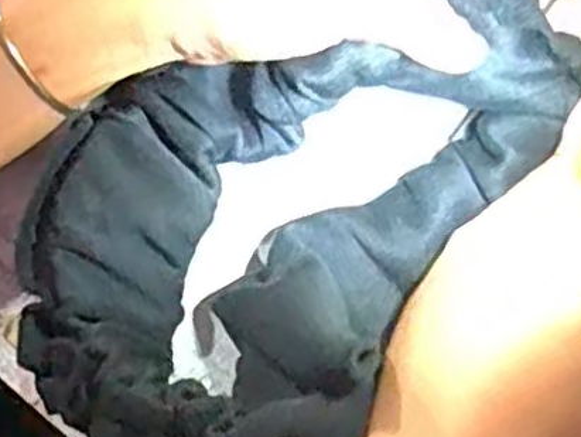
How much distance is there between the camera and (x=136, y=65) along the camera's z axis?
31.7cm

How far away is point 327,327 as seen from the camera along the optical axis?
0.29 metres

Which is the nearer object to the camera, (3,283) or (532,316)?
(532,316)

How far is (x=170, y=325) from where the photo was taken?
32.8cm

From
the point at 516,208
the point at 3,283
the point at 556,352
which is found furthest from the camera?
the point at 3,283

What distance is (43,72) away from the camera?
304 mm

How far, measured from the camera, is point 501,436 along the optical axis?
28.0 centimetres

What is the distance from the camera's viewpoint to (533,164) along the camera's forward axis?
1.065 feet

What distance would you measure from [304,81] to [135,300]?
0.328 ft

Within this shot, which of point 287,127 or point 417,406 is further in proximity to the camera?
point 287,127

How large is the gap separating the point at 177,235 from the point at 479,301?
0.356 feet

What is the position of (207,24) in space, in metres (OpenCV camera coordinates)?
(-0.029, -0.067, 0.302)

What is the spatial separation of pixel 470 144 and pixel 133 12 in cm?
13.7

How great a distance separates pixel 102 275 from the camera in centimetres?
31.3

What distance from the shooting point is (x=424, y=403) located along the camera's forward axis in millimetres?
287

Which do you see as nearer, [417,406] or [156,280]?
[417,406]

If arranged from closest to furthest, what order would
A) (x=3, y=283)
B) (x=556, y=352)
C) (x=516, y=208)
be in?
(x=556, y=352)
(x=516, y=208)
(x=3, y=283)

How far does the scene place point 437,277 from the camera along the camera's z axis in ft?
1.01

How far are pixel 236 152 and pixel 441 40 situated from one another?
0.09 m

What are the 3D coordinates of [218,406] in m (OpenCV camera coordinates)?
(-0.022, 0.058, 0.275)

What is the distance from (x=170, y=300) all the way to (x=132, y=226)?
0.03 metres

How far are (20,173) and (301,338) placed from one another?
13.9 centimetres

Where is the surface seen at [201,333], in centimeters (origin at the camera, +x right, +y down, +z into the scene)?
(-3.4, 4.4, 34.1)
